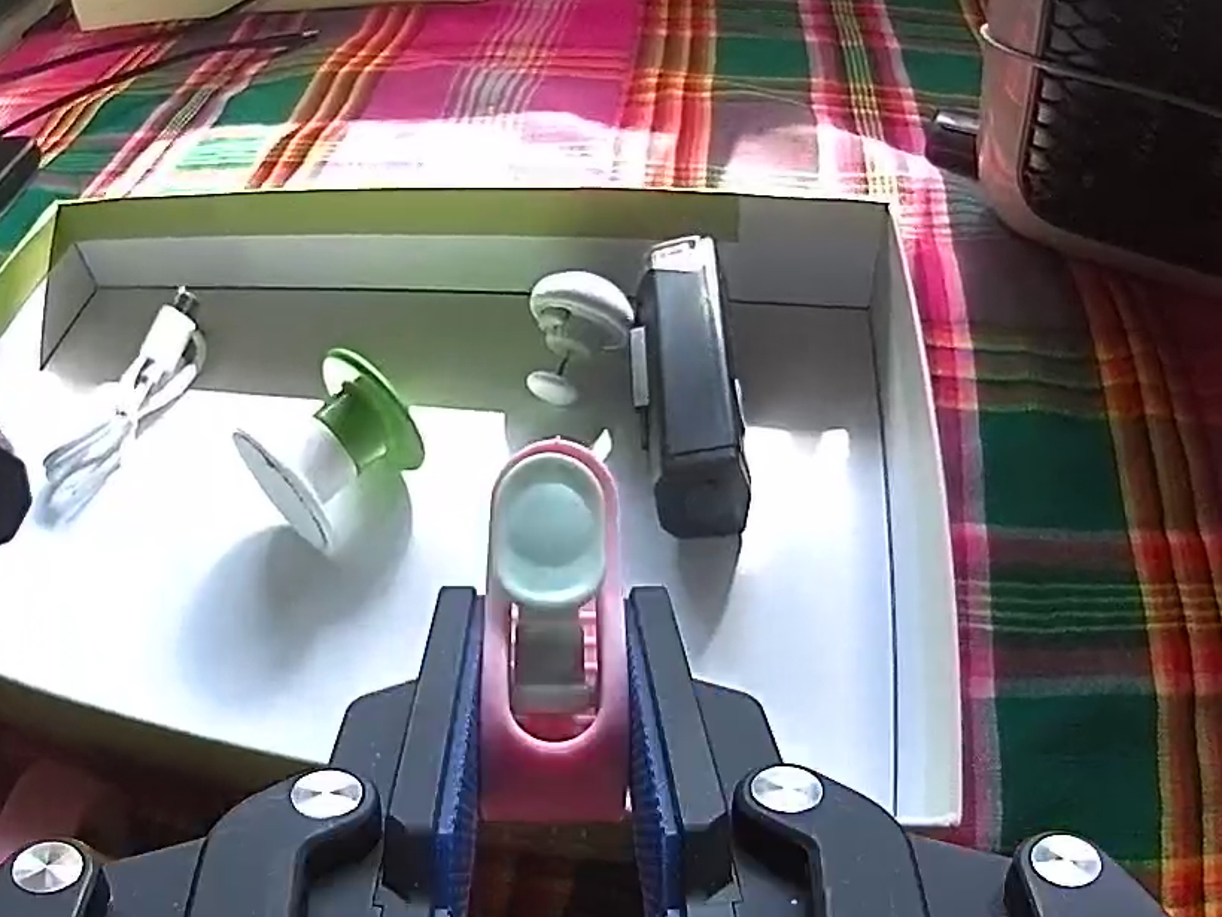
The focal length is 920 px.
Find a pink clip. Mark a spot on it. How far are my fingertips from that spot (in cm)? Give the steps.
Where the fingertips would meet: pixel (549, 636), depth ≈ 12.9 cm
Pink clip: pixel (552, 612), depth ≈ 10.9 cm
Ahead = object depth - fingertip depth = 10.9 - 12.9 = -2.0 cm
Right of the fingertips ≈ 0.0 cm
Down from the fingertips ≈ -0.9 cm
Total distance = √(ahead² + right² + down²) = √((-2.0)² + 0.0² + (-0.9)²) = 2.2 cm
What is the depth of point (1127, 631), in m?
0.161
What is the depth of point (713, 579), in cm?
18.4
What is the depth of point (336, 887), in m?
0.070
